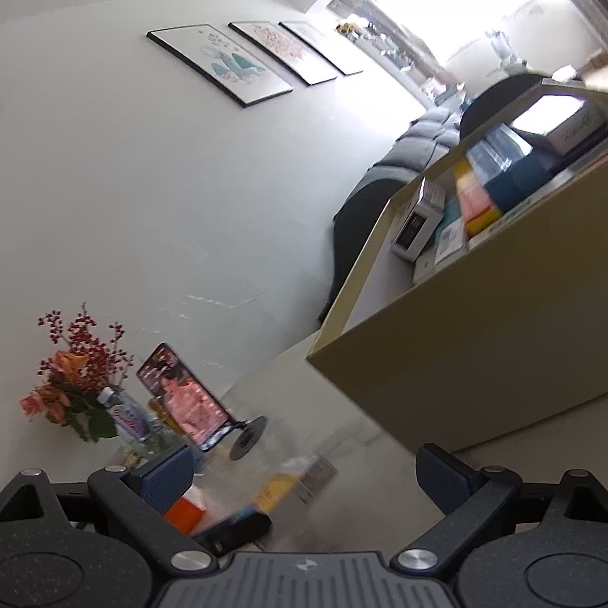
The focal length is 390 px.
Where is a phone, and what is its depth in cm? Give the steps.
Position in the image: (197, 411)
Endpoints: (149, 356), (221, 439)
Apparent size = sqrt((221 - 149)**2 + (439 - 356)**2) = 110 px
Actual size ~ 16.6 cm
Distance = focal length * actual size / apparent size = 390 * 16.6 / 110 = 58.9 cm
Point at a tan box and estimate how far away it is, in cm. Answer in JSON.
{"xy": [595, 287], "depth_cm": 14.1}
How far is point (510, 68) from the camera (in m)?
2.669
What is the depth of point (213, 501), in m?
0.524
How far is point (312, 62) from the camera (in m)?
2.014
